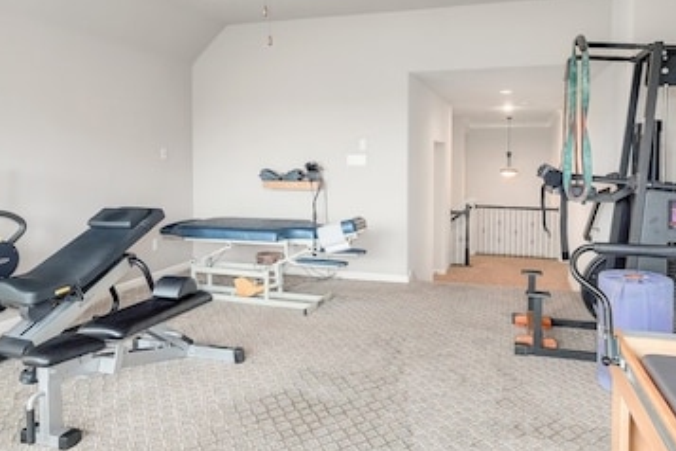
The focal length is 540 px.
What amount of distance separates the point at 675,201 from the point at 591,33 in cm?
223

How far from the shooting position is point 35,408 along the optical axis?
2.53m

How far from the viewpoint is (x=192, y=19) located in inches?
217

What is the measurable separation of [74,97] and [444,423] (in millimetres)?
4003

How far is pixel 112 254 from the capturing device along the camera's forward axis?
10.9 feet

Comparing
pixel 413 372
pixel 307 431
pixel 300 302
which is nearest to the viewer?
pixel 307 431

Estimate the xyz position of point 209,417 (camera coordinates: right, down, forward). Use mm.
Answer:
(-634, 944, 2746)

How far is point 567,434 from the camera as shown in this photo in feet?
8.33

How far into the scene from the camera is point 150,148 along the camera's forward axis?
566 cm

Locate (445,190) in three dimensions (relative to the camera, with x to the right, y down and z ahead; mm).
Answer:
(1637, -542, 8131)

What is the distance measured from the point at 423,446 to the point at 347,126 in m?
3.86

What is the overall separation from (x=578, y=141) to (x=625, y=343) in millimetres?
1692

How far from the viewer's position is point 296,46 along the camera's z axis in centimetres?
583

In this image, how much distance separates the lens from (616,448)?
7.11 feet

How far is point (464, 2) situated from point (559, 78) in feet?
4.52

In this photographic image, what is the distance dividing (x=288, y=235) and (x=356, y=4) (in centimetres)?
234

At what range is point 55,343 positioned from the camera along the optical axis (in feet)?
8.51

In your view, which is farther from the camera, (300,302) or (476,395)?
(300,302)

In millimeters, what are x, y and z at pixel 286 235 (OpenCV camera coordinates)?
(-454, 84, 4873)

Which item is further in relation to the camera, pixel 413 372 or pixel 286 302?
pixel 286 302

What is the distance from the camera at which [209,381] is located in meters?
3.18

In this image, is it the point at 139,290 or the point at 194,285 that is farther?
the point at 139,290

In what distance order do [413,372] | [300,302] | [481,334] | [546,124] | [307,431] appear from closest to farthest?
[307,431], [413,372], [481,334], [300,302], [546,124]
